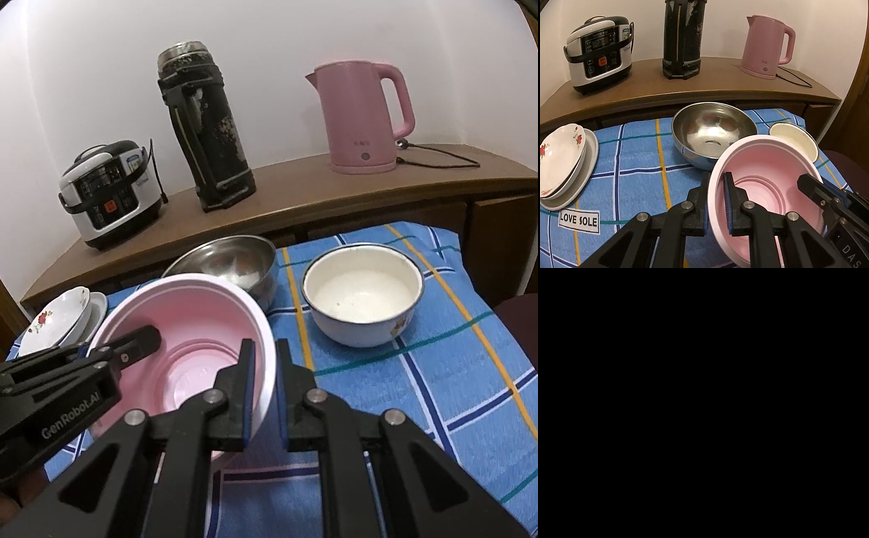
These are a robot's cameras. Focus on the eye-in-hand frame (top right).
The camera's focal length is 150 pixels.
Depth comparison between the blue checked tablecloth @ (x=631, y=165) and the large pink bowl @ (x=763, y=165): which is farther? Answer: the blue checked tablecloth
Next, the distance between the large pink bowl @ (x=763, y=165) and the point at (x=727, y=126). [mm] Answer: 117 millimetres
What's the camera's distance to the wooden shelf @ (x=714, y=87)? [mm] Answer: 340 millimetres
